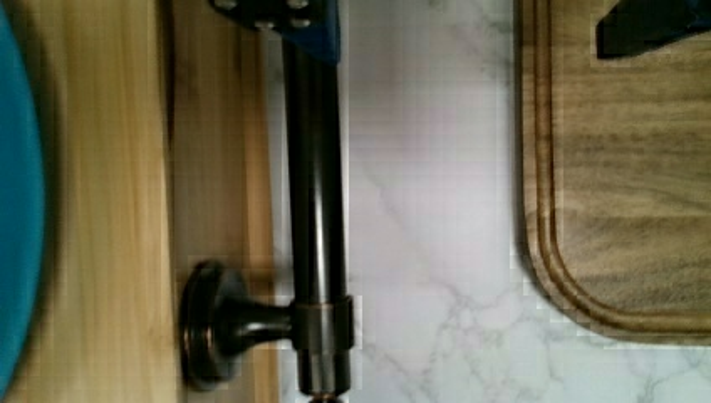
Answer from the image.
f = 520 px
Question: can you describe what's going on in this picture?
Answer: a dark metal bar is mounted on the side of a light wooden surface, over a white marble-patterned surface. a brown wooden board with a grooved border sits on the right, and part of something blue with a curved edge shows on the far left. dark gripper parts come in from the top.

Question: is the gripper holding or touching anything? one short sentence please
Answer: one finger seems to be at the top of the dark metal bar, but it's not clear that the gripper is holding it.

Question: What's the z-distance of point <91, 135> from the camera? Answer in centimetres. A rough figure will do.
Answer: 16 cm

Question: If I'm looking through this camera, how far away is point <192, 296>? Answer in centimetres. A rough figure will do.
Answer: 19 cm

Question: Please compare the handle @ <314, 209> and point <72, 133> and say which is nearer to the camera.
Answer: point <72, 133>

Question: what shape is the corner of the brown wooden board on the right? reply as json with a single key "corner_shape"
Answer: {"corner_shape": "rounded"}

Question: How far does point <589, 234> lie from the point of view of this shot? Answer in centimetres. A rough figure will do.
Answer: 26 cm

